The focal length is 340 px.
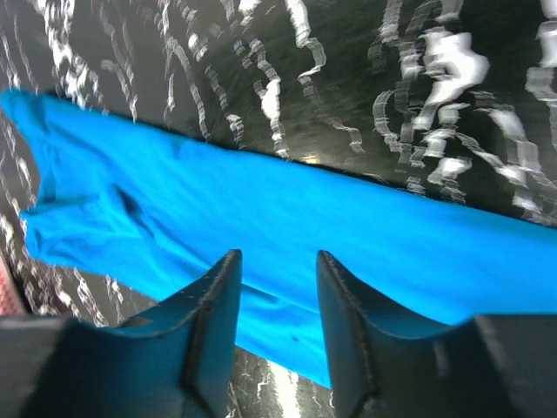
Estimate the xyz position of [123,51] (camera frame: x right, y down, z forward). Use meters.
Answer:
(-0.145, -0.147, 0.308)

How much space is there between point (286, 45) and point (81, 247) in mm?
335

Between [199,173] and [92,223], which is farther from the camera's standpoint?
[92,223]

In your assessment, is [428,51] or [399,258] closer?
[428,51]

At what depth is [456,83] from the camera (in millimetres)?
204

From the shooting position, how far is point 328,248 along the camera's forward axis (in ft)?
0.883

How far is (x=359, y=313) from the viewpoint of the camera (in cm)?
8.1

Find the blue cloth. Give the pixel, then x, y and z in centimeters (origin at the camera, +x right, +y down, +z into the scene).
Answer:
[261, 226], at (-1.7, 1.2, 28.9)

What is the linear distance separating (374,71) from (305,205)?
0.350 ft

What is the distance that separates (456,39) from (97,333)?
0.232 m

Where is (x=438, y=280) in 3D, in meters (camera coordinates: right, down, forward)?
(0.110, 0.048, 0.240)

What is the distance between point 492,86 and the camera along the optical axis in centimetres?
19.7

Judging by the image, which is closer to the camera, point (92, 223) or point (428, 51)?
point (428, 51)

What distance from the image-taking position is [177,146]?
302mm

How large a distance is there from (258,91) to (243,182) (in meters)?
0.073

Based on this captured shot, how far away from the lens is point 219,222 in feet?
1.004

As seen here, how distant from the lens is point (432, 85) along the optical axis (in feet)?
0.689

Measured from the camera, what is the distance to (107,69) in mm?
322
